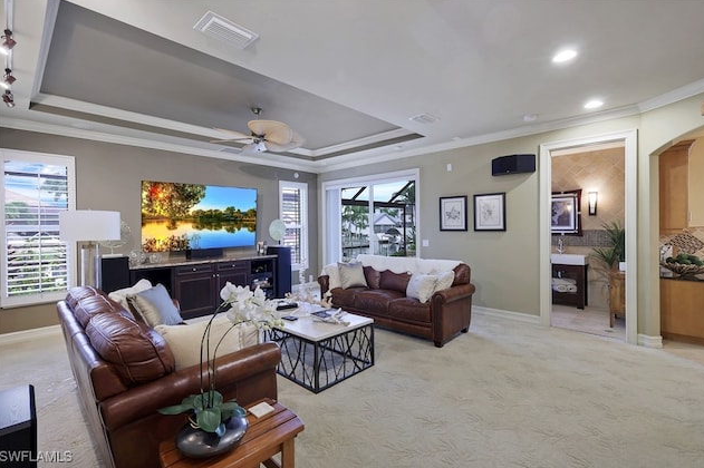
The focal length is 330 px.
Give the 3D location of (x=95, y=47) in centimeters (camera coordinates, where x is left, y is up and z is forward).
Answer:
(222, 162, 282)

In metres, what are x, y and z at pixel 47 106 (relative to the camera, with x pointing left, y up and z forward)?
(3.65, 1.53, 3.91)

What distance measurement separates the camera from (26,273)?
4.16 metres

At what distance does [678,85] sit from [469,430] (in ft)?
12.9

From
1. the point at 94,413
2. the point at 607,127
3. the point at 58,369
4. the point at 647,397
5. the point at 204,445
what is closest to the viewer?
the point at 204,445

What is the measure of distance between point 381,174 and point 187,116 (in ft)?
11.4

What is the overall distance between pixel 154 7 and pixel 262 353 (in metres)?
2.26

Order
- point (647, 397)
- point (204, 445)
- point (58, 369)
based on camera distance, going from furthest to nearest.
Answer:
point (58, 369)
point (647, 397)
point (204, 445)

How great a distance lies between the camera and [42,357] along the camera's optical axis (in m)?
3.58

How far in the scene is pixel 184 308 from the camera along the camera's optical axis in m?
5.03

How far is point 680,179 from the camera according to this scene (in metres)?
4.05

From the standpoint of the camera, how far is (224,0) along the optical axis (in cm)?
198

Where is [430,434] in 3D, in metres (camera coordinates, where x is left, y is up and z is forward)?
(-0.53, -1.36, 2.22)

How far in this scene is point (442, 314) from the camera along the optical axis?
145 inches

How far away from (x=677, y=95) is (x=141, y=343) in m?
5.22

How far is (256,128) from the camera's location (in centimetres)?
368

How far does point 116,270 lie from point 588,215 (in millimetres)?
7428

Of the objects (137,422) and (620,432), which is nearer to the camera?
(137,422)

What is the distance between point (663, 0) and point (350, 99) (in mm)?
2487

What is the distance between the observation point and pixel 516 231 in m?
4.81

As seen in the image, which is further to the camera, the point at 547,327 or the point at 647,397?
the point at 547,327

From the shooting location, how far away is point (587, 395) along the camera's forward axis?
8.84 feet
